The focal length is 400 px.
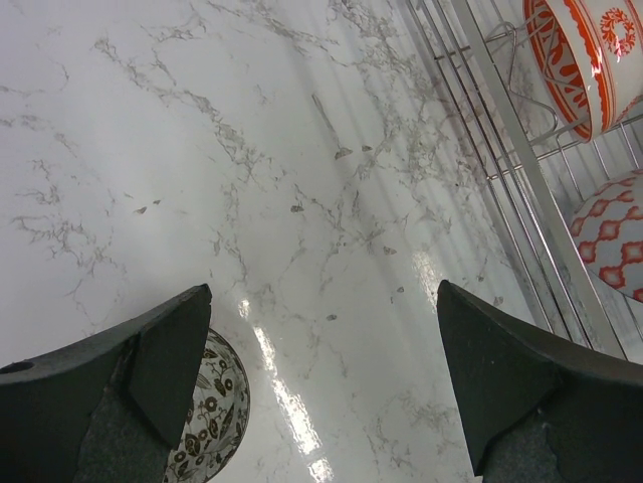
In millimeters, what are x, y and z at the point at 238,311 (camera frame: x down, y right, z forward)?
(55, -72, 319)

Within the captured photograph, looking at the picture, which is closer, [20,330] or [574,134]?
[574,134]

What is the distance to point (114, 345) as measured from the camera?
0.288 ft

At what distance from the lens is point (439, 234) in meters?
0.338

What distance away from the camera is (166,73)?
12.96 inches

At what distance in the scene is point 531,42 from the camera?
0.919 ft

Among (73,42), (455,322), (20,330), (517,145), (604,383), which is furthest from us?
(73,42)

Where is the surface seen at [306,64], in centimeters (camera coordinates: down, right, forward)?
(-15.4, -1.8, 34.0)

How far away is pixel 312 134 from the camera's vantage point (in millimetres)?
335

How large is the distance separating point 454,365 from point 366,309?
7.91 inches

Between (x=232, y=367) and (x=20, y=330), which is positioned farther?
(x=20, y=330)

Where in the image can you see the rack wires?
[502,111]

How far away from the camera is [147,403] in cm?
9.7

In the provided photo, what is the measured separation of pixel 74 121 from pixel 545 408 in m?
0.373

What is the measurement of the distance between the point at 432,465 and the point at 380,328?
0.121m

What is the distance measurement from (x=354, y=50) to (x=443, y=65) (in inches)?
3.20

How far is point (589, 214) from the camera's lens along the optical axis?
0.284 m

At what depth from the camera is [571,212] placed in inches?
13.75
